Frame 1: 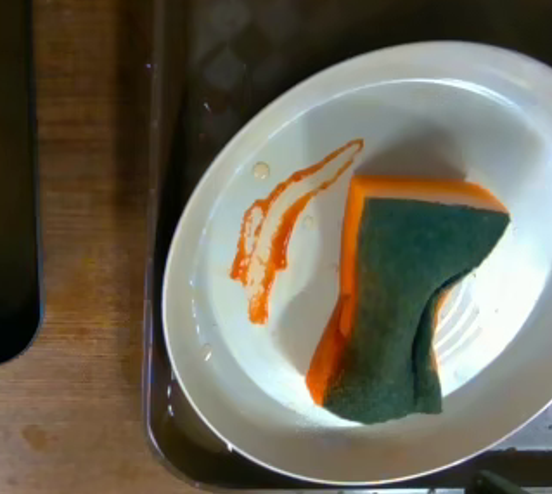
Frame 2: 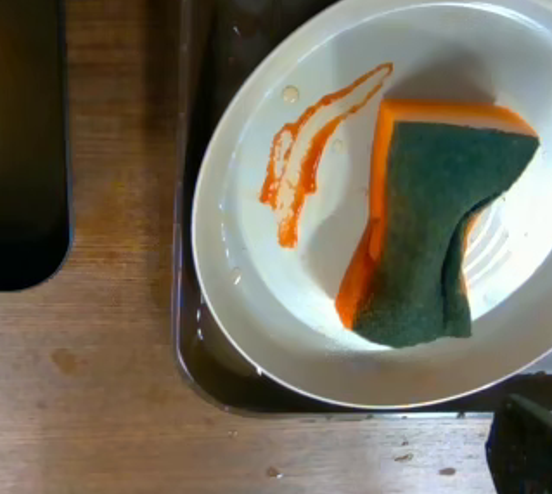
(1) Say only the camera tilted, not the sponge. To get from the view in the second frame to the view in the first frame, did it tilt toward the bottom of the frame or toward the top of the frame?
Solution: Toward the top of the frame
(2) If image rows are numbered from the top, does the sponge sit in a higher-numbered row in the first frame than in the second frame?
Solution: Yes
